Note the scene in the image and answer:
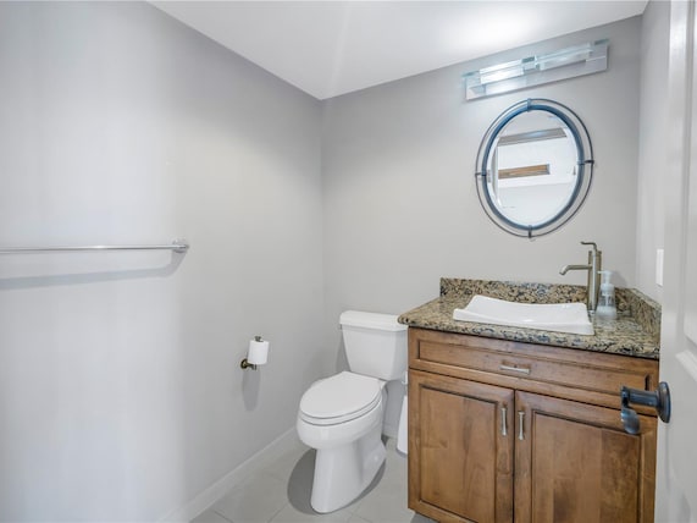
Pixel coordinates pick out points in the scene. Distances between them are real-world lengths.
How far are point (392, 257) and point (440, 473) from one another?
1.14 m

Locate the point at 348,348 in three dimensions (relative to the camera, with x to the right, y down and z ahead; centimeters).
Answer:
(0, 51, 202)

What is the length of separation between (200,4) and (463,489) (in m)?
2.19

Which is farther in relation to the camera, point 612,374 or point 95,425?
point 95,425

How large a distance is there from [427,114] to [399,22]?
0.55m

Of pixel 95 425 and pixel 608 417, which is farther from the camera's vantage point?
pixel 95 425

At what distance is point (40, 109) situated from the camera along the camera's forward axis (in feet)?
3.73

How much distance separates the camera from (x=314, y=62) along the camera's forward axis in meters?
1.84

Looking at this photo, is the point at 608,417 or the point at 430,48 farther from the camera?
the point at 430,48

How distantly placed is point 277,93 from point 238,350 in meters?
1.45

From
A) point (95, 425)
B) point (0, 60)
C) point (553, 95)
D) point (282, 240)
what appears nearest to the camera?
point (0, 60)

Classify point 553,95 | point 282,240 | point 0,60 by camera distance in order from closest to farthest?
point 0,60 → point 553,95 → point 282,240

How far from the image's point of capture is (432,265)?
6.46ft

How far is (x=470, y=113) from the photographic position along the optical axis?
1.82m

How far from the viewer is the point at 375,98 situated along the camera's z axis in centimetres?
212

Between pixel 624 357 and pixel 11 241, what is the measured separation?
1918mm

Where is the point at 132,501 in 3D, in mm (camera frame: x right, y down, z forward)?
(-842, 938, 1379)

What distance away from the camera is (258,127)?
6.17ft

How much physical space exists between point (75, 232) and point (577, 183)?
2068 millimetres

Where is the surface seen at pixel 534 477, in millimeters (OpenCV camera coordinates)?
(660, 764, 1196)

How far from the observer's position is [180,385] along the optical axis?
1536mm

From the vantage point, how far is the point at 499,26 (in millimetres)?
1506

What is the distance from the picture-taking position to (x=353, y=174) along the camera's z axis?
7.30 feet
